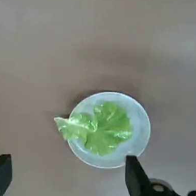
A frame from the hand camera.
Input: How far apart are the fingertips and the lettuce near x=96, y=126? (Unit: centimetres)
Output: Something like 29.2 centimetres.
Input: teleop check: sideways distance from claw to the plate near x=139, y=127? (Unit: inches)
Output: About 5.3 inches to the right, I think.
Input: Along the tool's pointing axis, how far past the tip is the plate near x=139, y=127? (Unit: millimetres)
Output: 283 millimetres or so.
